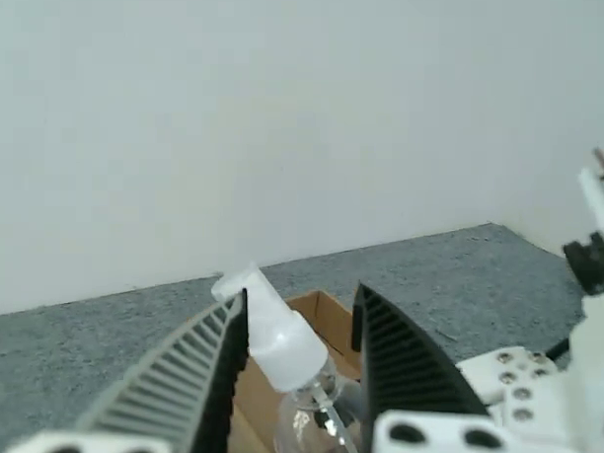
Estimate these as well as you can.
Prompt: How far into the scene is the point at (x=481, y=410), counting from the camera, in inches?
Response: about 3.1 in

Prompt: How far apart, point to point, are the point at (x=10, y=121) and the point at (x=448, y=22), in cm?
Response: about 48.9 cm

